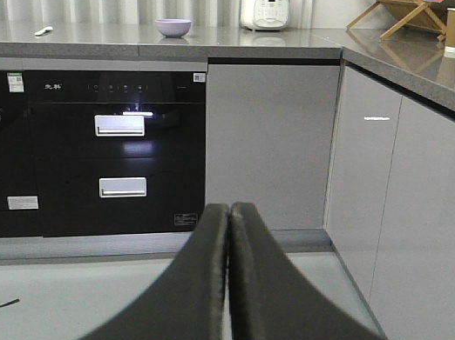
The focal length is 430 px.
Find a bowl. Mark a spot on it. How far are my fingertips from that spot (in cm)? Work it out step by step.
Where the fingertips would meet: at (232, 235), depth ≈ 12.0 cm
Bowl: at (174, 28), depth ≈ 154.0 cm
Ahead = object depth − fingertip depth = 154.0 − 12.0 = 142.0 cm
Right of the fingertips ≈ -20.4 cm
Down from the fingertips ≈ -38.4 cm
Straight-line distance = √(ahead² + right² + down²) = √(142.0² + (-20.4)² + (-38.4)²) = 148.5 cm
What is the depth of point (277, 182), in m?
1.640
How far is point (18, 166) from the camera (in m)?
1.512
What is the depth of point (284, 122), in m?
1.557
